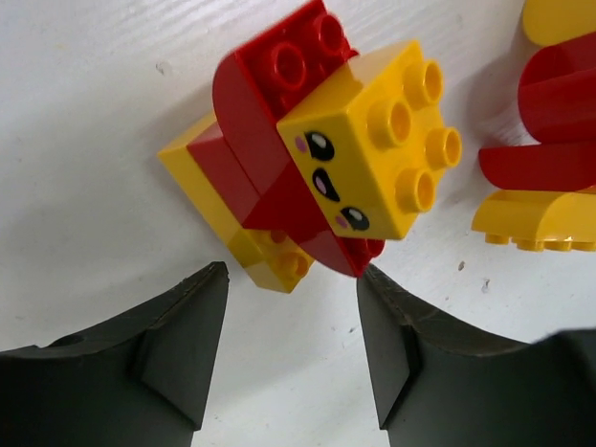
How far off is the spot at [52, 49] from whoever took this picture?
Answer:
The depth is 11.4 cm.
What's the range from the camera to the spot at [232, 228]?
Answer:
The camera is 12.3 cm from the spot at [232, 228].
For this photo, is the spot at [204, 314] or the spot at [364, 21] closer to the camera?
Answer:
The spot at [204, 314], I think.
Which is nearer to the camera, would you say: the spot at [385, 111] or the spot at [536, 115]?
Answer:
That's the spot at [385, 111].
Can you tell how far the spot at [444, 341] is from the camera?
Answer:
The spot at [444, 341] sits about 7.0 cm away.
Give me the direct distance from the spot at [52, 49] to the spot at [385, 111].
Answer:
approx 10.6 cm
